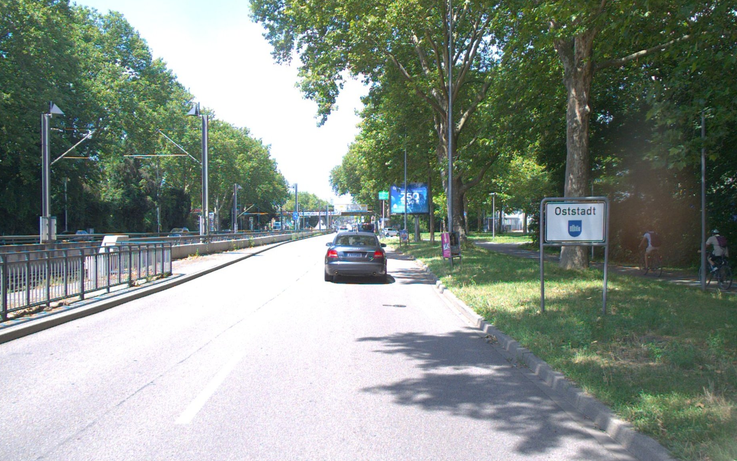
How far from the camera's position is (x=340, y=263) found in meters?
17.8

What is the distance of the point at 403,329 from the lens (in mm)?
10156

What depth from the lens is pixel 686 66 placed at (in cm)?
1053

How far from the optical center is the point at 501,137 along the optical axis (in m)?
28.4

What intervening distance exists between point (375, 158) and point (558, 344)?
44267mm

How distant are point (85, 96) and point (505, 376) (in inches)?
2142

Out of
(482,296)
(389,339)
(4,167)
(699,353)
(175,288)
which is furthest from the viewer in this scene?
(4,167)

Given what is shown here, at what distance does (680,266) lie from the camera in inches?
1232

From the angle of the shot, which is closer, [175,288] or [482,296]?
[482,296]

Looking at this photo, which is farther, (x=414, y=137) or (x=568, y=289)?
(x=414, y=137)

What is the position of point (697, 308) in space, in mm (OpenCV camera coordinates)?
(5717, 1296, 11175)

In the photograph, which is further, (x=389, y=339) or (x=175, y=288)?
(x=175, y=288)

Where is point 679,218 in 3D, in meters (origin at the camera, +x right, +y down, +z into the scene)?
(13.19, -0.48, 27.28)

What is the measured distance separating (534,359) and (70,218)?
64136 millimetres

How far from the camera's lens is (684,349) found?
6397 millimetres

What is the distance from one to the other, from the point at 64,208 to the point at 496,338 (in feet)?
203

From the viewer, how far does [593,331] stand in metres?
8.38

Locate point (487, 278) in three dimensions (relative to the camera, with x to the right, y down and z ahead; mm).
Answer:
(3222, 1236, 17482)

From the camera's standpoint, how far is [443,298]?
598 inches

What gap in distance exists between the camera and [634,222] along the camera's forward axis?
3653 centimetres

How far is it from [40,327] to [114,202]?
72.5 metres

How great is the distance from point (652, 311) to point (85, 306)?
384 inches

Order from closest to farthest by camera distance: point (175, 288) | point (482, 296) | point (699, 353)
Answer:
point (699, 353) → point (482, 296) → point (175, 288)
